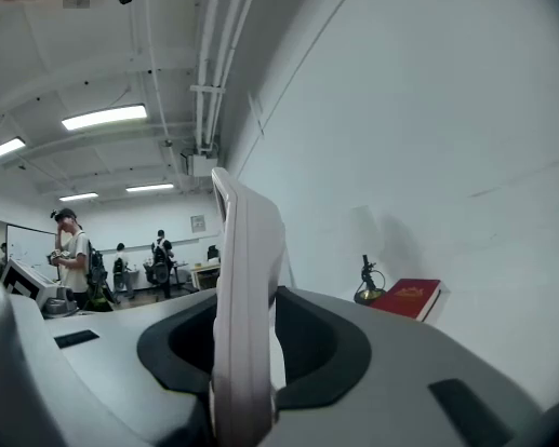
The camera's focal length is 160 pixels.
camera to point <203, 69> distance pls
1093 mm
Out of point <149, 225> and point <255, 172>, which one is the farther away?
Point <149, 225>
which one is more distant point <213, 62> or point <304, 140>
Point <213, 62>
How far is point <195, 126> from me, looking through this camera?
2554 mm
